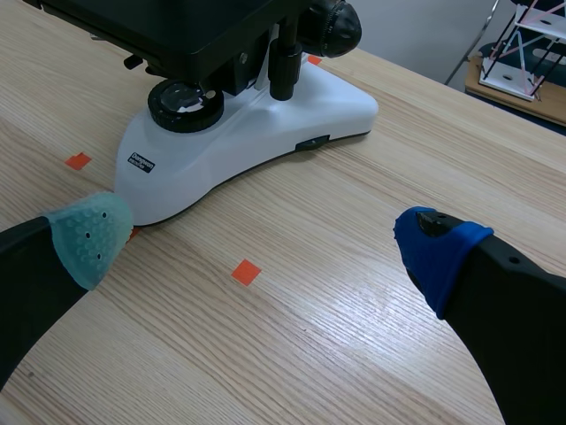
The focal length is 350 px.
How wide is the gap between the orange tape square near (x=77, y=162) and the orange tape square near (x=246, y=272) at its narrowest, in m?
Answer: 0.195
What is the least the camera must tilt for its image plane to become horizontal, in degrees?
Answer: 33
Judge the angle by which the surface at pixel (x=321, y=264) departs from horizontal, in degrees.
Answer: 0
